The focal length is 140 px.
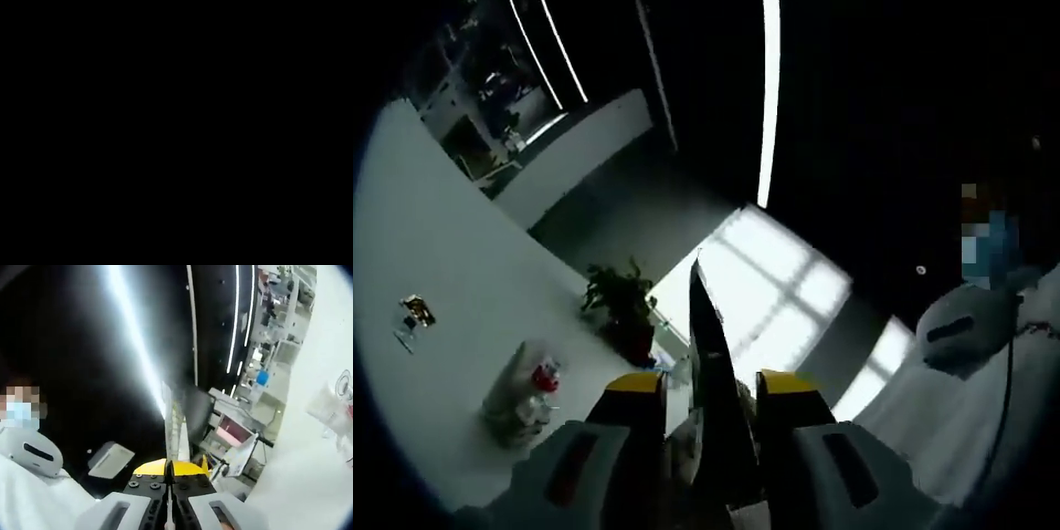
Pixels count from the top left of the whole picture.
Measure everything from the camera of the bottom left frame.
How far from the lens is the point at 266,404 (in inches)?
119.39

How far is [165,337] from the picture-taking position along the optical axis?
2.553 metres

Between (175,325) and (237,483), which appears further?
(175,325)

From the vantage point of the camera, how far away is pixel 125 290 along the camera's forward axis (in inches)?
57.99

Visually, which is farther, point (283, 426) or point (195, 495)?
point (283, 426)

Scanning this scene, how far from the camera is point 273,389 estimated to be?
235.7 cm

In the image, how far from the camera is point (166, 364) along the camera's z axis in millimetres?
2947

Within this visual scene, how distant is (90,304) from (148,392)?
2.050 metres

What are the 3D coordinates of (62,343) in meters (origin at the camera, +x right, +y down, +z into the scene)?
(-1.478, -0.733, 1.220)

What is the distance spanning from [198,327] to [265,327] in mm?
2389

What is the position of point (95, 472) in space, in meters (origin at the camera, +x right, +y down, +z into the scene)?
(-1.731, 1.628, 2.246)

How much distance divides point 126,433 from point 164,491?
10.211 feet

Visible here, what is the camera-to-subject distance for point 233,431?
0.807 meters

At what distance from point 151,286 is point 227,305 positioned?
2.736 metres

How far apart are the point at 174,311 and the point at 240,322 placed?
2.814 m

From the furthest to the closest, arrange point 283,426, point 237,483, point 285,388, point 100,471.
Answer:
point 100,471, point 285,388, point 237,483, point 283,426

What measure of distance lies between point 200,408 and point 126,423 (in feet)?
7.750

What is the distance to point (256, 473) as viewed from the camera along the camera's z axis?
146.9 cm

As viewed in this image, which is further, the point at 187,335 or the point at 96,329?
the point at 187,335

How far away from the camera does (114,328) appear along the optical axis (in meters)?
1.707

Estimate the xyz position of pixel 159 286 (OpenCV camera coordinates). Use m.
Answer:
(-0.255, -1.932, 1.793)

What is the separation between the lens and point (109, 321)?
159.7 cm

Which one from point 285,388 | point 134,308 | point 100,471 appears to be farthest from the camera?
point 100,471
